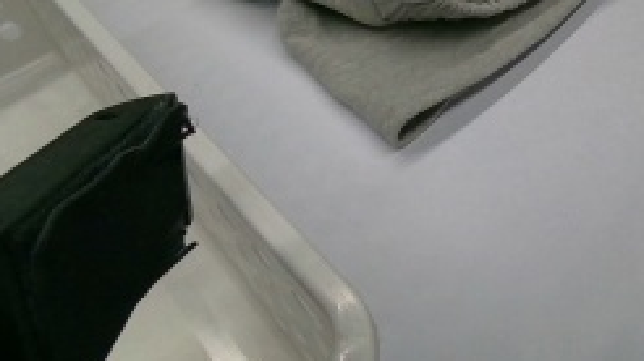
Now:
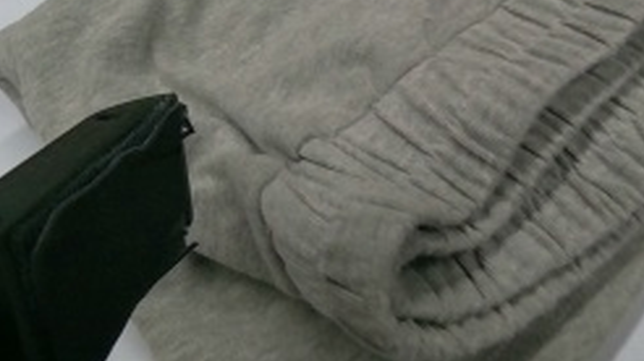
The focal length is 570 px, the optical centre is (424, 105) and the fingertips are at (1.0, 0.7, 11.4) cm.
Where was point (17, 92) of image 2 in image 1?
out of view
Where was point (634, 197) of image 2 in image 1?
out of view
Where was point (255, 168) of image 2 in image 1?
out of view
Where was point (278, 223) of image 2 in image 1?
out of view
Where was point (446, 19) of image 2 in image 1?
out of view
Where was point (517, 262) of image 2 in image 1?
out of view
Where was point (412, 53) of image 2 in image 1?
out of view
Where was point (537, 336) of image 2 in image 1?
[511, 27]
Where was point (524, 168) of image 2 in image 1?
out of view
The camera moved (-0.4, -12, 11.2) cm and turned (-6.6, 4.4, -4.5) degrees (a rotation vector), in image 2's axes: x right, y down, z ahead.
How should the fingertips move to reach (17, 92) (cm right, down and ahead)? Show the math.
Match in image 1: out of view, so can't triangulate
Depth by eye ≈ 17.4 cm
Right of the camera ≈ -12.6 cm
Down from the camera ≈ -0.4 cm
From the fingertips = (right, down, depth) − fingertips = (-12.6, -0.4, 17.4) − (1.0, 0.7, 11.4) = (-13.6, -1.1, 6.0) cm
Would closing now pinch that exact spot? no
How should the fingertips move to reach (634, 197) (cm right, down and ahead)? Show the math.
Match in image 1: out of view, so can't triangulate
Depth by eye ≈ 14.3 cm
Right of the camera = (x − centre x) × depth ÷ focal length = (634 − 424) × 14.3 ÷ 570 = 5.3 cm
Down from the camera = (y − centre y) × depth ÷ focal length = (197 − 105) × 14.3 ÷ 570 = 2.3 cm
From the fingertips = (right, down, depth) − fingertips = (5.3, 2.3, 14.3) − (1.0, 0.7, 11.4) = (4.3, 1.6, 2.9) cm
Would closing now pinch that exact spot? no
